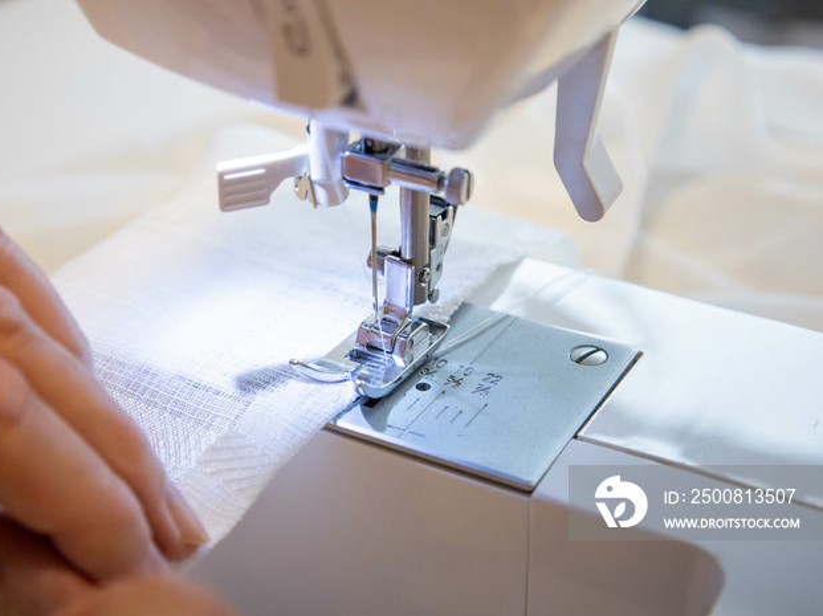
Please tell me the depth of the sewing needle at x=375, y=255 as seen from the camera. Round it. Write numbers in words.
Thirty-three centimetres
What's the distance from my viewpoint to the chrome metal part at x=494, y=400? Round it. Write numbers in words.
Thirty-two centimetres
Relative to the camera, is the surface at x=480, y=256 nearer than the metal presser foot at x=396, y=266?
No
